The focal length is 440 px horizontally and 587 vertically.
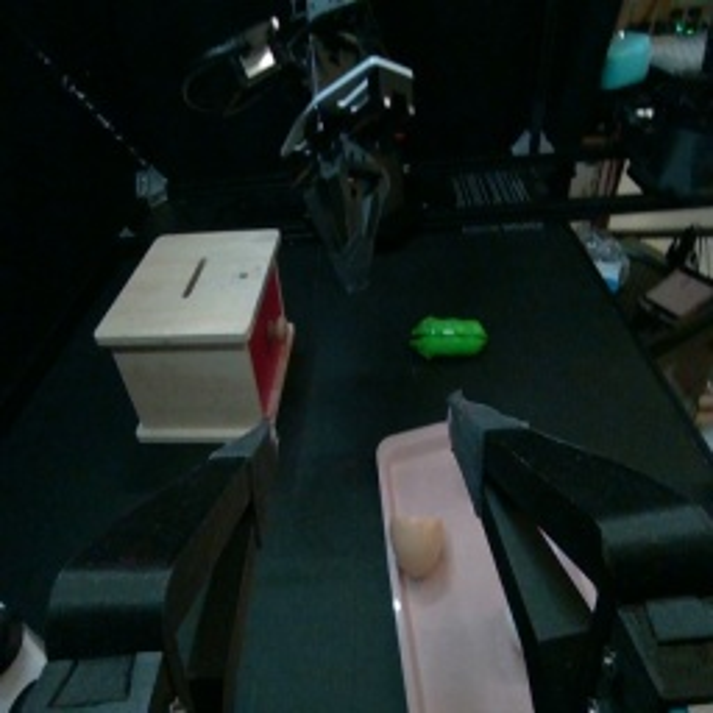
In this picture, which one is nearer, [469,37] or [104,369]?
[104,369]

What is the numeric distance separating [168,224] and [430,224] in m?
0.50

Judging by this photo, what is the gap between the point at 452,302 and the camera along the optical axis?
588 mm

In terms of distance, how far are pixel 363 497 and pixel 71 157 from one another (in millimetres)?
648

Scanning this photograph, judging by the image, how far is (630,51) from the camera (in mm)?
777

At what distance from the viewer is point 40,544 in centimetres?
41.2

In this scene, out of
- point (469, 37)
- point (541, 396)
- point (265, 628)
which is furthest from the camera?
point (469, 37)

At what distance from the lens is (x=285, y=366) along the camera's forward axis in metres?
0.52

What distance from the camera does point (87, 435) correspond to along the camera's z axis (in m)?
0.49

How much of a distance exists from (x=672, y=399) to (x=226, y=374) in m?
0.46

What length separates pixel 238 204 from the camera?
33.58 inches

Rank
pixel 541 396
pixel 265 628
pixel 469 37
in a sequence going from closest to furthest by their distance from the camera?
1. pixel 265 628
2. pixel 541 396
3. pixel 469 37

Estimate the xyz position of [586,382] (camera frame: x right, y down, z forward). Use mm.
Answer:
(254, 19, 481)

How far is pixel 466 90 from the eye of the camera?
0.80 metres

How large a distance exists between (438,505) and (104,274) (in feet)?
2.06

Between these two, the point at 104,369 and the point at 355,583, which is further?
the point at 104,369

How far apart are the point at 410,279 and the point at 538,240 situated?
0.684ft

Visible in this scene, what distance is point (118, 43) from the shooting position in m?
0.80

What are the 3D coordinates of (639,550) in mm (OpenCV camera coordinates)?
(48, 24, 73)

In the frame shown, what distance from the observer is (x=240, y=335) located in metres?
0.40

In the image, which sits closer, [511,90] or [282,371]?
[282,371]

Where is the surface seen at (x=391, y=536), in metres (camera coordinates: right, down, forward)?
(0.028, 0.108, 0.357)

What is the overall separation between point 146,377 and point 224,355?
0.298 feet
